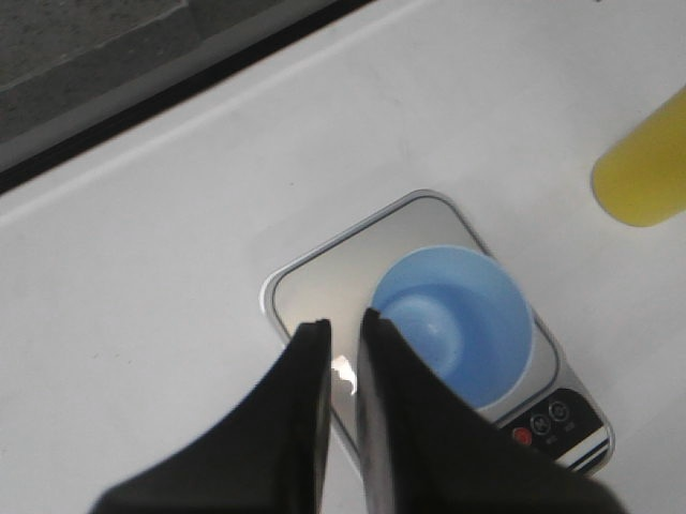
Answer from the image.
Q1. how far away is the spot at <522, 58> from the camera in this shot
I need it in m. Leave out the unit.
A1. 0.417

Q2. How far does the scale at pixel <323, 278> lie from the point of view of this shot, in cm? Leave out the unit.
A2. 32.2

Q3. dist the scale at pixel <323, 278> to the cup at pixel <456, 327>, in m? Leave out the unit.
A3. 0.084

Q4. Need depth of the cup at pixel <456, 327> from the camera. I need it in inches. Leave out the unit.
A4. 11.5

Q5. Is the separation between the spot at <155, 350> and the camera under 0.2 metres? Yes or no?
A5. No.

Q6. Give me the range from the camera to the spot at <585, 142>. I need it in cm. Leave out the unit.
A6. 39.7

